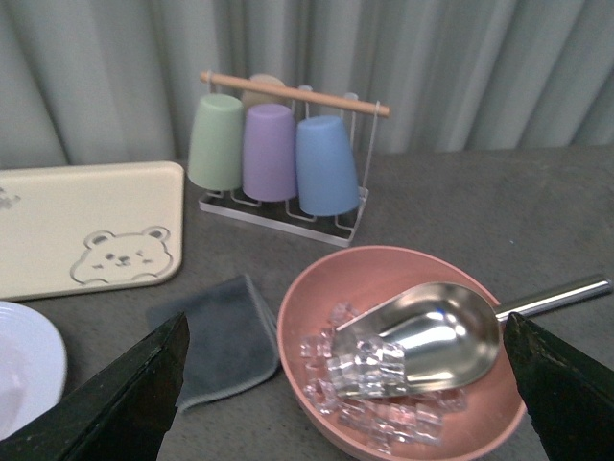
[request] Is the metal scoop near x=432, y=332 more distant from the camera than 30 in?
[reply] nope
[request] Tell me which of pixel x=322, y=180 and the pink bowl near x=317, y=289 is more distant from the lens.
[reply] pixel x=322, y=180
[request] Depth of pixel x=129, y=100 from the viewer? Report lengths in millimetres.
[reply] 595
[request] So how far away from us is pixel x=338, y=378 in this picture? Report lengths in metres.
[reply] 0.338
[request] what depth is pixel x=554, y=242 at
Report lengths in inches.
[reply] 22.7
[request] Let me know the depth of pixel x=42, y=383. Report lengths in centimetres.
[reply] 34.0
